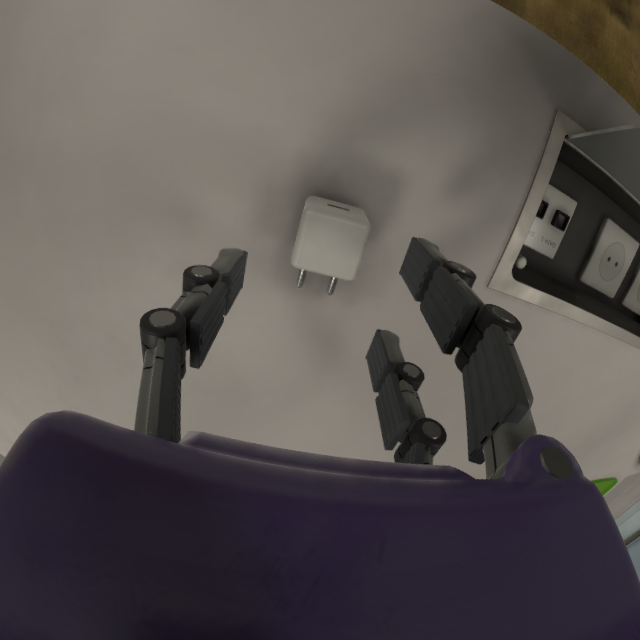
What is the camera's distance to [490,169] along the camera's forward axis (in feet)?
0.562

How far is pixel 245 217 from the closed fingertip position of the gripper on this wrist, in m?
0.085

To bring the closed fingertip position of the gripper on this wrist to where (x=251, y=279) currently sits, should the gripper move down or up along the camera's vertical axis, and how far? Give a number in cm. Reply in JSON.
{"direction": "up", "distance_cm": 1.9}

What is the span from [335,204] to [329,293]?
0.053 metres

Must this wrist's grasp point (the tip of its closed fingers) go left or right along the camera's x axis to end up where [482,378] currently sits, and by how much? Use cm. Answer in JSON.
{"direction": "right", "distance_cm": 4.4}

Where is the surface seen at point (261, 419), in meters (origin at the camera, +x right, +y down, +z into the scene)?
(-0.054, 0.092, 0.289)

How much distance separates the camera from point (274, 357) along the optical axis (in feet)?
0.819

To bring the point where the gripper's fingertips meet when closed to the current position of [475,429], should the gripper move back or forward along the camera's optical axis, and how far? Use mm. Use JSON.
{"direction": "back", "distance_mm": 78}

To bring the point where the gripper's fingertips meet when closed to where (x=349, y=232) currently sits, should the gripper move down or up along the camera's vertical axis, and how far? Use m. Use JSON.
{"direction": "up", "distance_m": 0.036}

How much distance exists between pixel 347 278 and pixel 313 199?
4.8 cm

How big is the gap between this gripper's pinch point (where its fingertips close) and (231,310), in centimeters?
10.2

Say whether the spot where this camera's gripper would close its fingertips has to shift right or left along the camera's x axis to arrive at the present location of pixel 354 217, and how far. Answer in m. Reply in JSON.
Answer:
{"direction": "right", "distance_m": 0.019}

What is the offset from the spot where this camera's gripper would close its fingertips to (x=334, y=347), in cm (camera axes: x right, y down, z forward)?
(1.2, 2.9, 9.7)

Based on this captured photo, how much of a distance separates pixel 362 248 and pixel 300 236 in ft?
0.105

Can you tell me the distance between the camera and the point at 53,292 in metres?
0.219

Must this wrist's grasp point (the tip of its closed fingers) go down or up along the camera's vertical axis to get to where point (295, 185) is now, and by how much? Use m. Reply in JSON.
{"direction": "up", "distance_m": 0.072}

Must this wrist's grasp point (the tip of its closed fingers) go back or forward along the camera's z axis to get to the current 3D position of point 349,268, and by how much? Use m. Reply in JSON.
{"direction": "forward", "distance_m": 0.021}

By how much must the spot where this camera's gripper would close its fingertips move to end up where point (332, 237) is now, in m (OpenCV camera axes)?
(0.007, -0.033, 0.012)

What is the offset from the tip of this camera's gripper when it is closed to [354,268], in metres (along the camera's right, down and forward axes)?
(0.019, -0.019, 0.021)

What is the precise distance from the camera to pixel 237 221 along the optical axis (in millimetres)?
194
